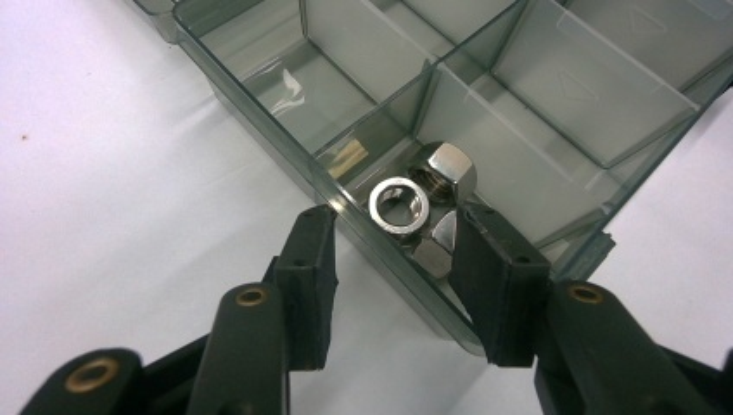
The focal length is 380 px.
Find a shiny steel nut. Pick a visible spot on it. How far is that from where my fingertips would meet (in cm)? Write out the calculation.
Where the fingertips would meet: pixel (400, 229), depth: about 11.2 cm
Shiny steel nut: pixel (441, 168), depth: about 12.1 cm
Forward = object depth - fingertip depth = 12.1 - 11.2 = 0.9 cm
Right of the fingertips: about 1.4 cm
Down from the fingertips: about -1.9 cm
Straight-line distance = sqrt(forward^2 + right^2 + down^2) = sqrt(0.9^2 + 1.4^2 + (-1.9)^2) = 2.5 cm
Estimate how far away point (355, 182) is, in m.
0.139
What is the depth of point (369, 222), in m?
0.080
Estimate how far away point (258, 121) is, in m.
0.110
